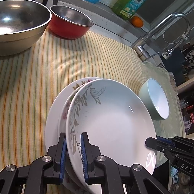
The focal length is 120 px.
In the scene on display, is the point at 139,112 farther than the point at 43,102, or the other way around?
the point at 139,112

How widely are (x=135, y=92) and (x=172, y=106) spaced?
0.314m

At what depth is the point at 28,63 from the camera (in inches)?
6.76

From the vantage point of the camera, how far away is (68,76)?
0.208 metres

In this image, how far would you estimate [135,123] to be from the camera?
207mm

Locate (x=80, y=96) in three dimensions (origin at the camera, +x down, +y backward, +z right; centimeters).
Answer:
(0.0, -14.8, -2.0)

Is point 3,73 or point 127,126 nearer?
point 3,73

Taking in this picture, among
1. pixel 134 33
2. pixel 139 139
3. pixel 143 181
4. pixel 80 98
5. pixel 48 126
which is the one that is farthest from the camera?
pixel 134 33

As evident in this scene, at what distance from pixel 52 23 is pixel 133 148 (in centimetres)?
29.2

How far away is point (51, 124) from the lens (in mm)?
127

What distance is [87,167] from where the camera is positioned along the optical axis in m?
0.069

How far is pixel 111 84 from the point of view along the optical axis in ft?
0.622

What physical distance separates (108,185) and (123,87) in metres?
0.169

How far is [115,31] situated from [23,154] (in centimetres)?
59.6

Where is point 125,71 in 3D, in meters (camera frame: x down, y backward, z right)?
(-0.075, -0.333, 0.086)

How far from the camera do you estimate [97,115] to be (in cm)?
17.1

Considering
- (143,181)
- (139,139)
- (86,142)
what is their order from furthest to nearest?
(139,139) → (86,142) → (143,181)

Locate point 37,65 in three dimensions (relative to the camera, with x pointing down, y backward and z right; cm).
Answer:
(-5.6, -17.9, -10.1)

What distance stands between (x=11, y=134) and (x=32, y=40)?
0.140 meters

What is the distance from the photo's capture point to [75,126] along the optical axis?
0.450 feet

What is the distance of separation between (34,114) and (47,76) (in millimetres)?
69

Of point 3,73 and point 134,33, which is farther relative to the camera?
point 134,33

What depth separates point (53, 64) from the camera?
0.648 feet
